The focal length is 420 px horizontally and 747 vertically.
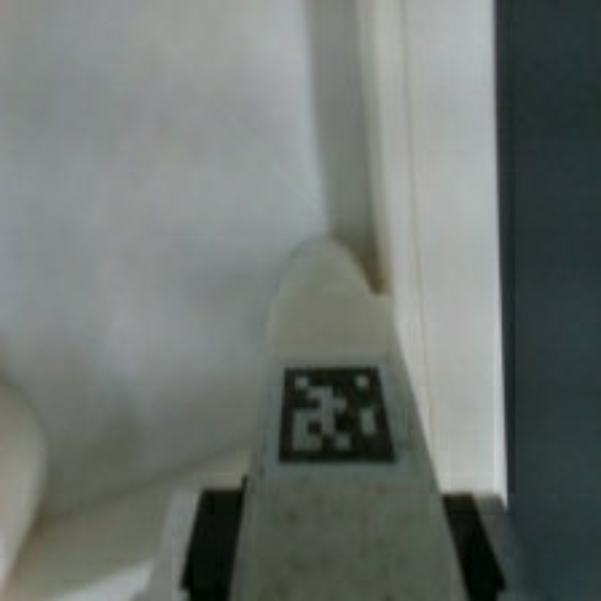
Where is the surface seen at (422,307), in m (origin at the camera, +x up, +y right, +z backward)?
(-0.002, 0.031, -0.112)

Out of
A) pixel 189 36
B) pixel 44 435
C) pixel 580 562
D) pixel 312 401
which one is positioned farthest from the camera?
pixel 580 562

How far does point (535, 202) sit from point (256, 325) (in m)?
0.092

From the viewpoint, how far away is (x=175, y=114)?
0.412 feet

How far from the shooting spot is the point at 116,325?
13.8 cm

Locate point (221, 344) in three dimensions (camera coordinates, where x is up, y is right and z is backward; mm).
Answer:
(-9, -28, -140)

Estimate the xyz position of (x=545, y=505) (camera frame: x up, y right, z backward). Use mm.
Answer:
(-44, 90, -159)

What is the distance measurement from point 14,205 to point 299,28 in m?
0.091

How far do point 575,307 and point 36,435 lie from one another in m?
0.182

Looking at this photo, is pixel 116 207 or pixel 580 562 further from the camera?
pixel 580 562

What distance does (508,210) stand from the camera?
5.36 inches

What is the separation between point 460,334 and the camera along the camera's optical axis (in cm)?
11.4

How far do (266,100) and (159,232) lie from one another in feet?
0.134

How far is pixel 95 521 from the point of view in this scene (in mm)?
146

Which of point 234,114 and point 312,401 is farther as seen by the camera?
point 234,114

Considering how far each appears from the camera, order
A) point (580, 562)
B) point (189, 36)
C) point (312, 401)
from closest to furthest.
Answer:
point (312, 401) < point (189, 36) < point (580, 562)

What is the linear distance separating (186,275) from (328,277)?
49 millimetres

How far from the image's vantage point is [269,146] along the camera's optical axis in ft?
0.421

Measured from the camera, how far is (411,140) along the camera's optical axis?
104 mm

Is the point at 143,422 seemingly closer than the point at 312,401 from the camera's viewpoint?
No

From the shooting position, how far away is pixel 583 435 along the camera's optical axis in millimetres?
154

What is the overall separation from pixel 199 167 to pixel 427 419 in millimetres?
79

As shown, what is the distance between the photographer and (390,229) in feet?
0.355
